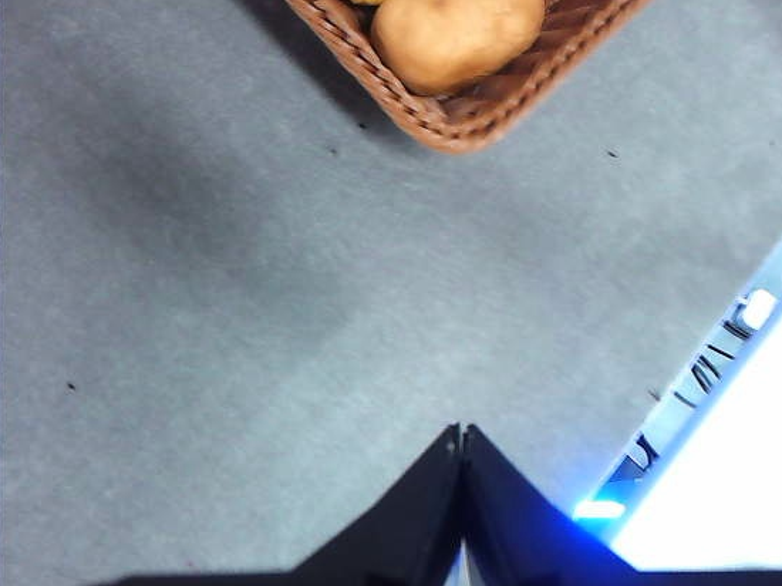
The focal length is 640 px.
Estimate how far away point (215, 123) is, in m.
0.381
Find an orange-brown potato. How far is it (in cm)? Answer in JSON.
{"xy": [459, 29], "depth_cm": 36.1}
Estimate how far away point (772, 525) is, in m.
0.402
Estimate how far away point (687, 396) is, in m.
0.412
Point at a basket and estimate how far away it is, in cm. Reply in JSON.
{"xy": [479, 117], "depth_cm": 36.4}
